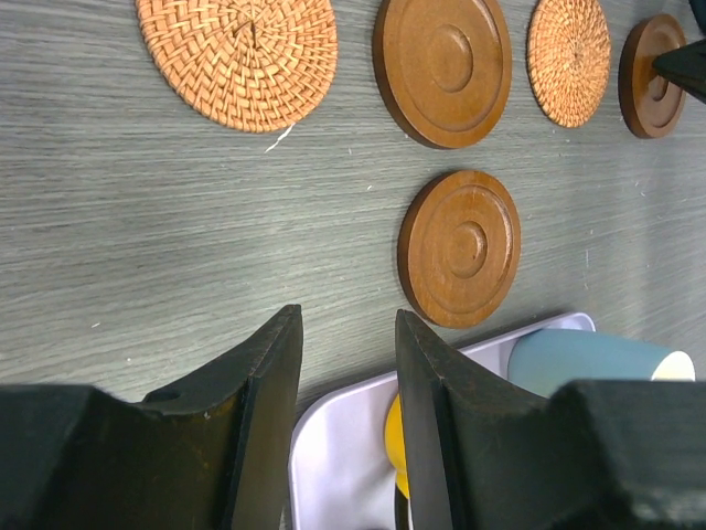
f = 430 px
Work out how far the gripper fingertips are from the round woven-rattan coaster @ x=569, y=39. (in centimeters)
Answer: About 31.7 centimeters
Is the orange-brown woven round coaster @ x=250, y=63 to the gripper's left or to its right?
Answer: Left
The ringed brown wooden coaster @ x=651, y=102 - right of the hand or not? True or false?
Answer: True
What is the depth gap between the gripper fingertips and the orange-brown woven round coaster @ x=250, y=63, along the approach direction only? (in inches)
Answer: About 4.9 inches
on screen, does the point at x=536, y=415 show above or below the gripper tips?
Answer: Below
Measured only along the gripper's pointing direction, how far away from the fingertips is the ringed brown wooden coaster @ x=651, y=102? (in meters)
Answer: About 0.293 meters
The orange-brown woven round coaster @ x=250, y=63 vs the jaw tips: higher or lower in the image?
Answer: Higher
